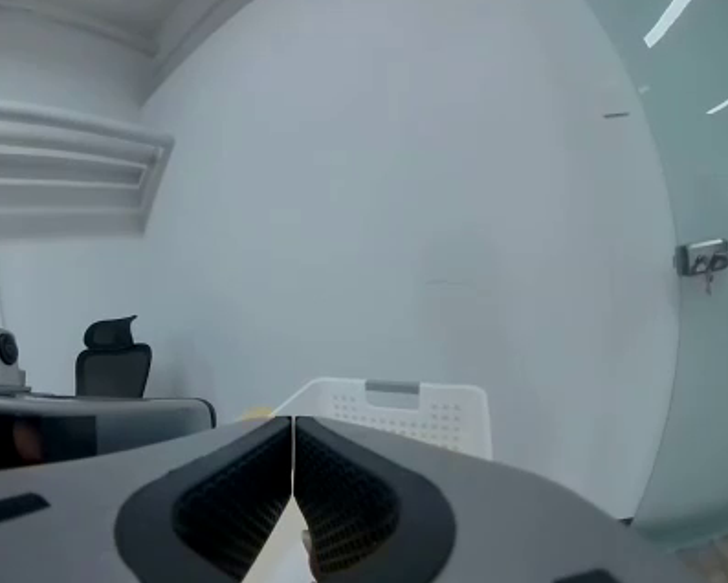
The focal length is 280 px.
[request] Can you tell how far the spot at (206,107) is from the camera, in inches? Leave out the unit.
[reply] 42
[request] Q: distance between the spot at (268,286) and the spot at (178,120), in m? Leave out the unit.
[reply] 1.11
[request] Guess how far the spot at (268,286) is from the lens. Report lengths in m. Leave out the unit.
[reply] 1.08
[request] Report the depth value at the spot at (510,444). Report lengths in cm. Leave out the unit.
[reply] 85
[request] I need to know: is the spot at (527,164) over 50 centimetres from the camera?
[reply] yes
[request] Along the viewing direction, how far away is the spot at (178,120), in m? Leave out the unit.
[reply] 1.14
